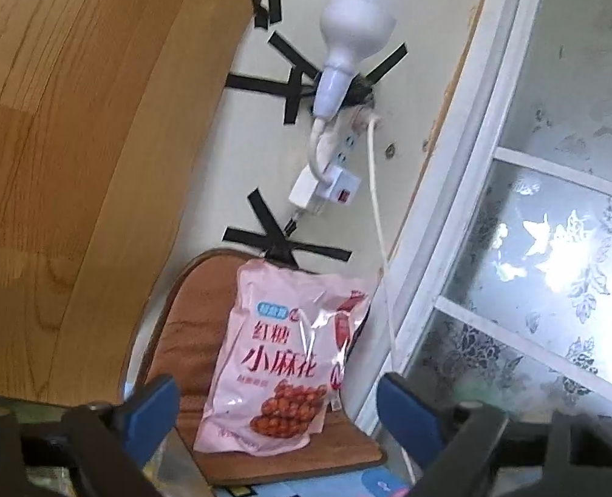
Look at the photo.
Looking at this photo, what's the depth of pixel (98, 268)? 406 mm
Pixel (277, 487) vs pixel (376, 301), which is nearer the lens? Pixel (277, 487)
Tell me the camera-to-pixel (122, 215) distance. 403 mm
